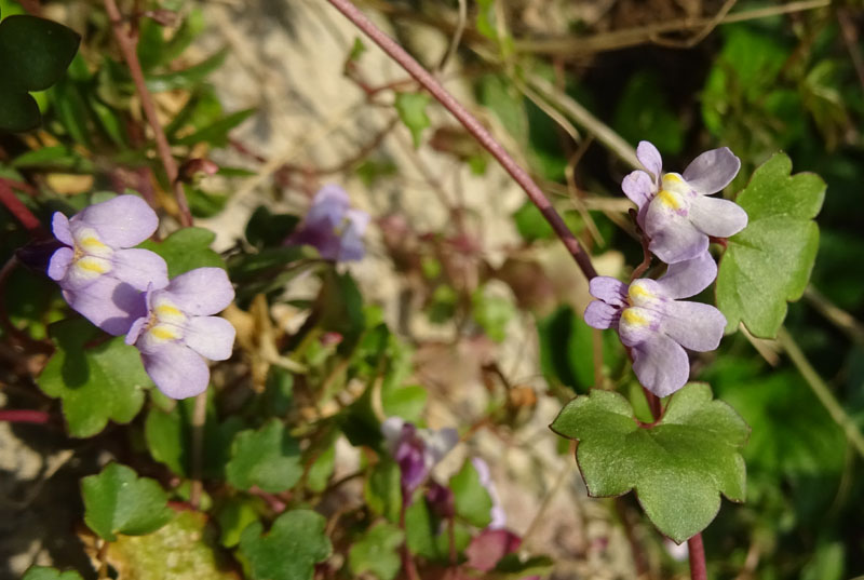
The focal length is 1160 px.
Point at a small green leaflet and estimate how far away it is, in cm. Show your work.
Position in the image: (660, 455)
Edge pixels: (552, 425), (744, 479)
Size in the image = sqrt((744 - 552)^2 + (479 - 425)^2) = 199 px
Real size: about 1.6 cm
Depth = focal length * real size / size in the image = 1160 * 1.6 / 199 = 9.3 cm
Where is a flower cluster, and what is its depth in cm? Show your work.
Position in the image: (685, 273)
Edge pixels: (646, 388), (704, 152)
Size in the image = sqrt((704 - 646)^2 + (388 - 152)^2) = 243 px
Real size: about 2.0 cm
Depth = focal length * real size / size in the image = 1160 * 2.0 / 243 = 9.5 cm
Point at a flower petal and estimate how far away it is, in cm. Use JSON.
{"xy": [120, 220], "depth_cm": 9.3}
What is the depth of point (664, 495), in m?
0.09
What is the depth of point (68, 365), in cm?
9.9
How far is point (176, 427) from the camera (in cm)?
10.9
